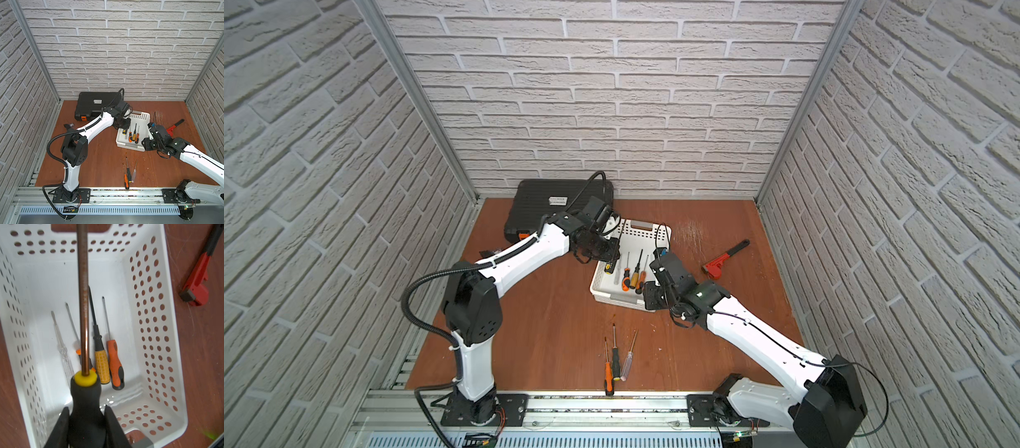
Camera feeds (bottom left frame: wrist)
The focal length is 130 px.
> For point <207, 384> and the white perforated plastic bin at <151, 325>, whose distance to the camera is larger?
Point <207, 384>
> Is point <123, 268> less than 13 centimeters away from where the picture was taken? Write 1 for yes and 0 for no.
0
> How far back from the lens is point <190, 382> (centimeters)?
~34.8 centimeters
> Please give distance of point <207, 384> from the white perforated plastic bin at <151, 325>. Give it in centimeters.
~26.1 centimeters
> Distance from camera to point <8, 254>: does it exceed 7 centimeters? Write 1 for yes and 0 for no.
1
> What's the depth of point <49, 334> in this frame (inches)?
~7.7 inches
